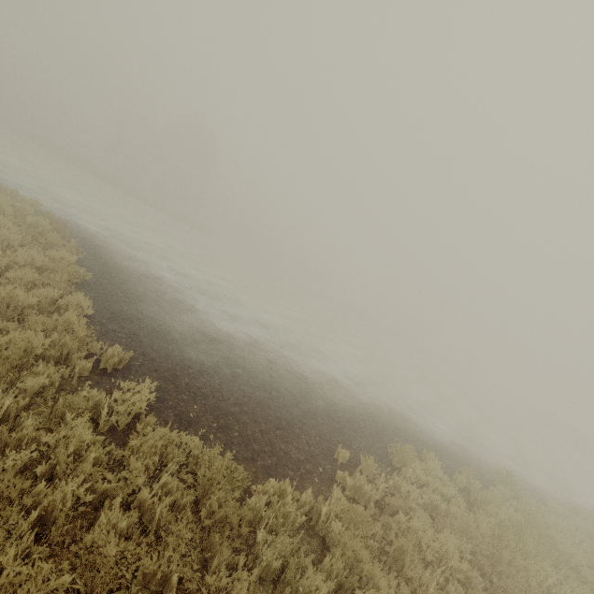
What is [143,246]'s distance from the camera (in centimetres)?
1710

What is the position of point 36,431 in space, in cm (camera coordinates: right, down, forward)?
(-298, 154, 341)

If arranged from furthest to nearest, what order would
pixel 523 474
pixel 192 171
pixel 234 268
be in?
pixel 192 171 > pixel 234 268 > pixel 523 474

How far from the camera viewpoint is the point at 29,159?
26.0m

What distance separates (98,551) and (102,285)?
25.8 ft

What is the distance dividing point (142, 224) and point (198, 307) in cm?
1723

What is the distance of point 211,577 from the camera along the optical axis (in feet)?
10.2

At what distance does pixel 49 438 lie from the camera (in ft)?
10.8

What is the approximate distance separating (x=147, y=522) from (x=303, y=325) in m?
17.5

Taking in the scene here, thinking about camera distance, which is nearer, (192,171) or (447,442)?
(447,442)

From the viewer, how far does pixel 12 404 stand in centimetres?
352

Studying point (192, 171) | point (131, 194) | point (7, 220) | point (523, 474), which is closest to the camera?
point (7, 220)

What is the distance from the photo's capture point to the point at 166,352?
7.20 metres

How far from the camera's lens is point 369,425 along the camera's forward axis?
377 inches

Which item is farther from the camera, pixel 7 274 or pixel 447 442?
pixel 447 442

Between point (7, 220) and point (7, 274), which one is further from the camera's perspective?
point (7, 220)

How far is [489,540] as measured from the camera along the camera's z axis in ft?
18.2

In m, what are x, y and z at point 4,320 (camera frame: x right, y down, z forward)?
(-5.11, 0.41, 5.21)

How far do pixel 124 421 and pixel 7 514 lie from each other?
1.82 meters
